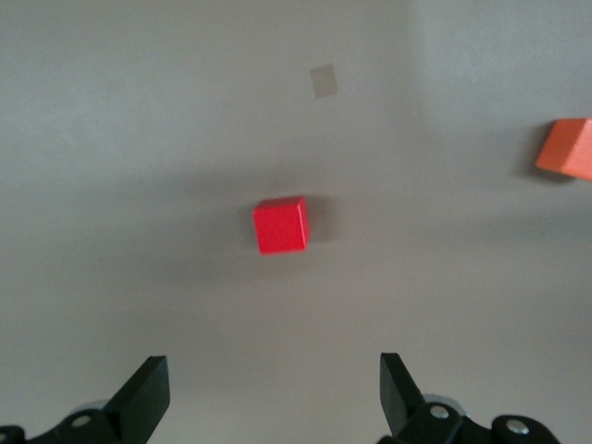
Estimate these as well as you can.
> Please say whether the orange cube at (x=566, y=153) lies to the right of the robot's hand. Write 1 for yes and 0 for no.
1
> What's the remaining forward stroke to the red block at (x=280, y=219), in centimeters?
About 20.5 cm.
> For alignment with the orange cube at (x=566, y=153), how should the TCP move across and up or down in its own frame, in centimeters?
It's 25.6 cm right and 11.5 cm up.
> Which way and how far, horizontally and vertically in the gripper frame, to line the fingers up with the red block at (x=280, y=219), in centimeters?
You'd move 0.8 cm left and 5.1 cm up.
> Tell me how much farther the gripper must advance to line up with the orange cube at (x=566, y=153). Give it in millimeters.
The orange cube at (x=566, y=153): 173 mm.
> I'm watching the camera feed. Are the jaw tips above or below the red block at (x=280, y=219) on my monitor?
In the frame, the jaw tips are below the red block at (x=280, y=219).
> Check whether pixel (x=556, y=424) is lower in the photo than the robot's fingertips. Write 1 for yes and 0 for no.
1.
